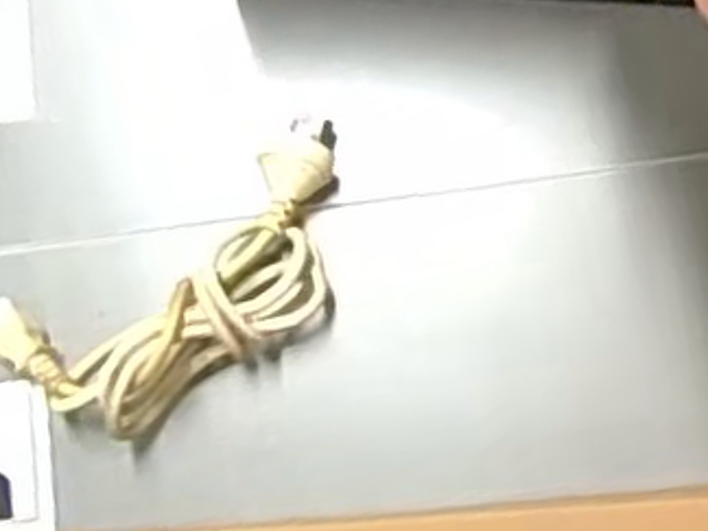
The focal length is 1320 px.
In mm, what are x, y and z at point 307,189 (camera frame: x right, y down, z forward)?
(-24, -39, 673)

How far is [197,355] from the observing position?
0.669 meters

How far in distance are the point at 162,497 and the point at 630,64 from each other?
33.1 cm

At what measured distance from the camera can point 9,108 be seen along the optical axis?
0.714 m

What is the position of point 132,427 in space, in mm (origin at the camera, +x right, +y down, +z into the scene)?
(-108, 79, 661)

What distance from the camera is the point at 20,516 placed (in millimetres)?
681

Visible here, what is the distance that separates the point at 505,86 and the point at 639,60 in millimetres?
74

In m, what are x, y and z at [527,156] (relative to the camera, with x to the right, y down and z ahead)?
(0.093, -0.058, 0.697)

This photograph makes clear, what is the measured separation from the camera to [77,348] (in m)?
0.689

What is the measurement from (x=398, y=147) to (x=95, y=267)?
0.171m

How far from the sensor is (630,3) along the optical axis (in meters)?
0.700

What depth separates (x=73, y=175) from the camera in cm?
71.1

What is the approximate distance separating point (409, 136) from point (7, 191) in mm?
215

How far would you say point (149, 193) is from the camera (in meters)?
0.707

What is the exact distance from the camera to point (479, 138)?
0.701 metres

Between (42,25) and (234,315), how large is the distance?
8.01 inches

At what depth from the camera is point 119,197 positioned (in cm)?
70.8

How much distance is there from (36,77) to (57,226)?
0.082 m
